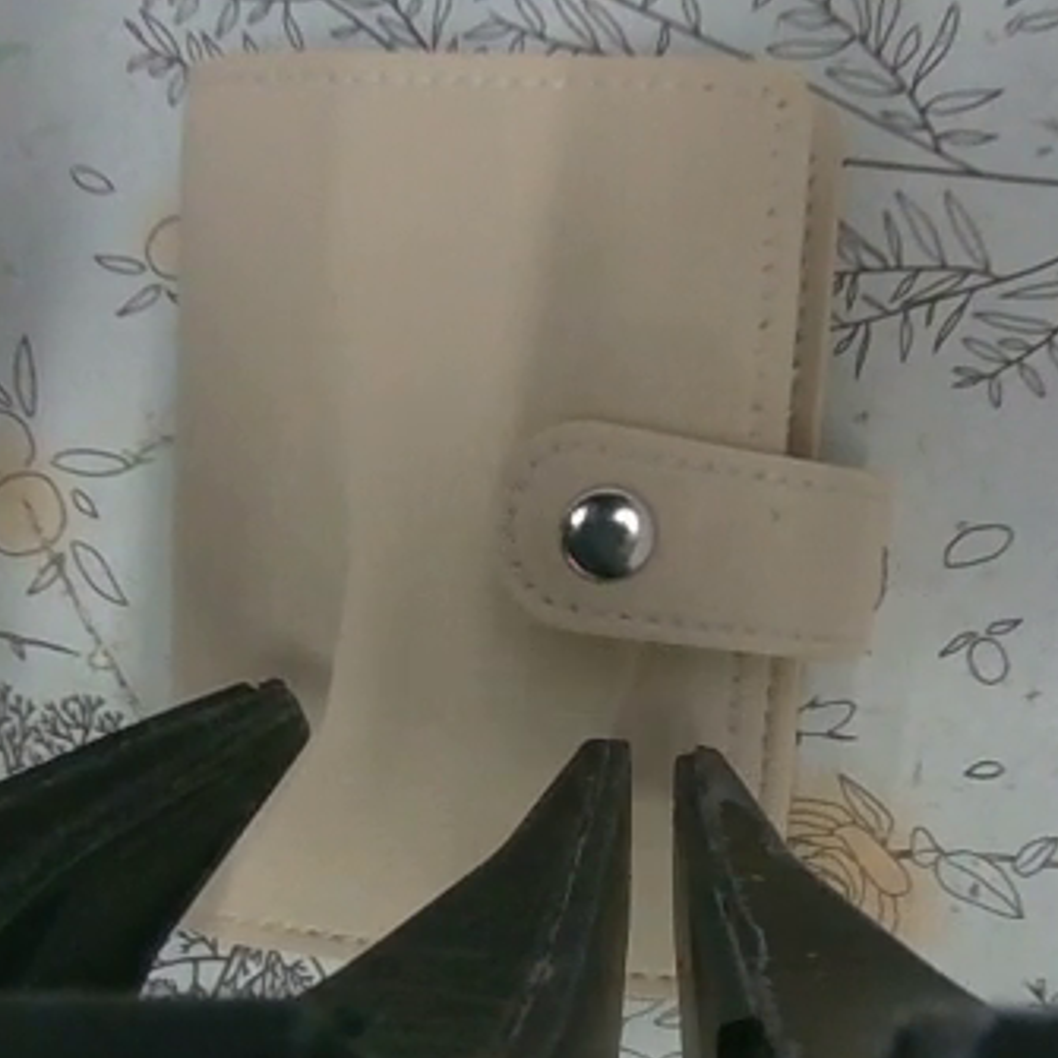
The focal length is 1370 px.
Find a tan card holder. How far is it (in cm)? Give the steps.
Position in the image: (510, 241)
Edge pixels: (174, 511), (884, 524)
Span in the image = √((884 - 174)² + (524 - 511)²) = 710 px
Physical span ≈ 8.6 cm
Depth = focal length × physical span / span in the image = 1370 × 8.6 / 710 = 16.6 cm
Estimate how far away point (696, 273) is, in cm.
15.0
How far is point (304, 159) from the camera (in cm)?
15.4
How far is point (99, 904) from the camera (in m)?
0.12
